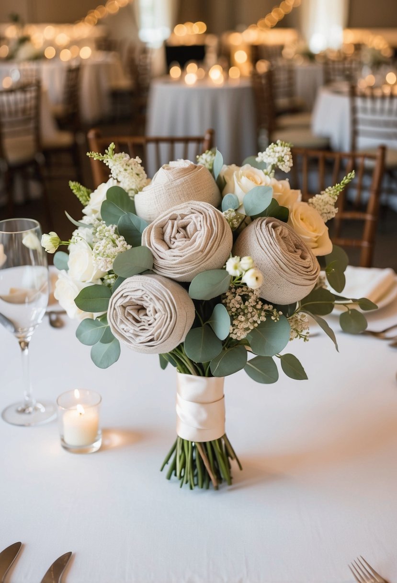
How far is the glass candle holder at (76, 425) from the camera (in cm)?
94.9
